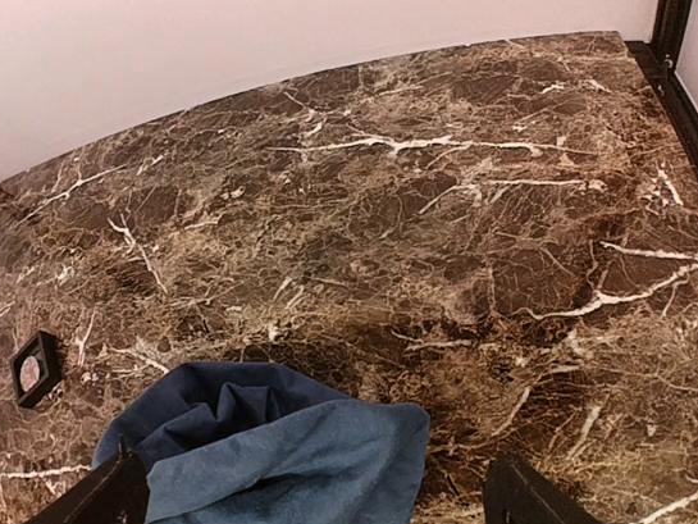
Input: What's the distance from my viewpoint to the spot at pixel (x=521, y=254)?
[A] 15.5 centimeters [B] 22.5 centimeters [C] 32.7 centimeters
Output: [C]
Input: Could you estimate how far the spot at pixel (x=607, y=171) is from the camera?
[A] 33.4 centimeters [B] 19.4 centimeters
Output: [A]
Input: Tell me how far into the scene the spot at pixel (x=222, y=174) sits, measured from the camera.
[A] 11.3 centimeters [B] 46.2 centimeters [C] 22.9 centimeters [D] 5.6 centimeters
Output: [B]
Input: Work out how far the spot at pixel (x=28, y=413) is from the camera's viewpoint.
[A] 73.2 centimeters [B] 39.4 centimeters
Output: [B]
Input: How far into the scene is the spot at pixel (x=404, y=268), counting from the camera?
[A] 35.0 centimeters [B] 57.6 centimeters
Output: [A]
